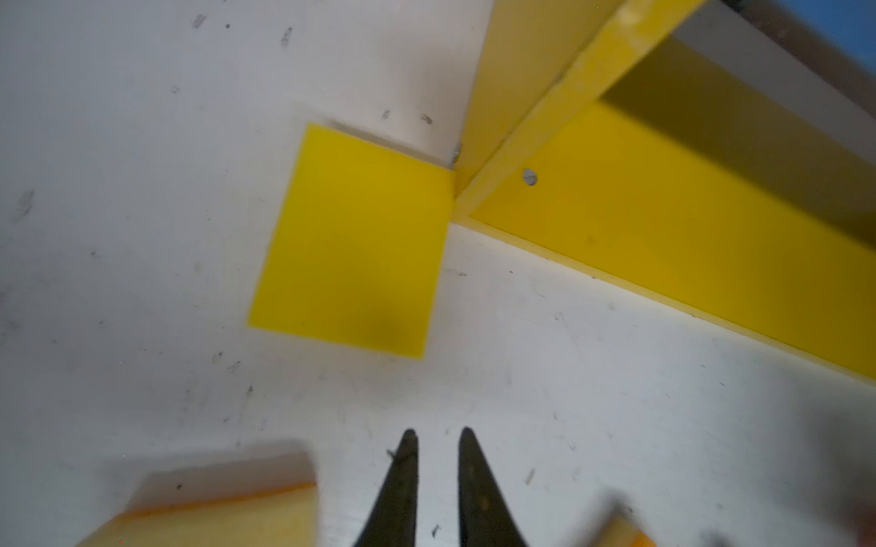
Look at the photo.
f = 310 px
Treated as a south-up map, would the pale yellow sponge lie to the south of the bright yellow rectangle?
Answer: no
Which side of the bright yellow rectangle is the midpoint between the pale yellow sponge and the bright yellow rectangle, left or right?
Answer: left
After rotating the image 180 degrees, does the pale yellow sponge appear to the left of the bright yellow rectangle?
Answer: no
